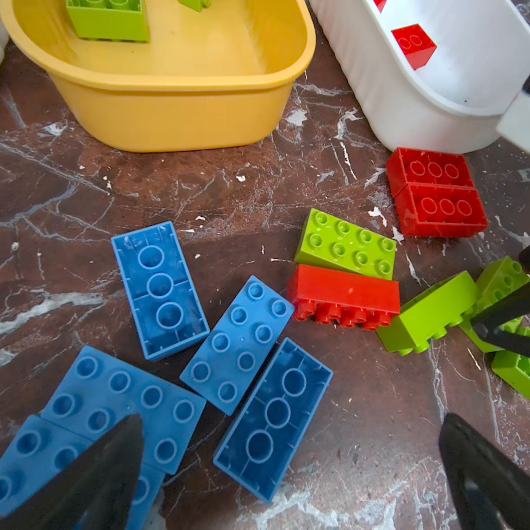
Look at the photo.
Operator: Suppose a toss meant for the blue brick at 263,437 hit the red lego at 352,299 instead. Did it go wide to the left or right of the target, as seen by the camera?
Robot: right
Operator: Once the picture is rotated 180 degrees, which would have the larger top-origin y pixel value, the blue brick at 263,437 or the red lego at 352,299?
Robot: the red lego
Operator: Were the blue brick at 263,437 swapped with the red lego at 352,299, would the blue brick at 263,437 move toward the right side of the frame?
Robot: yes
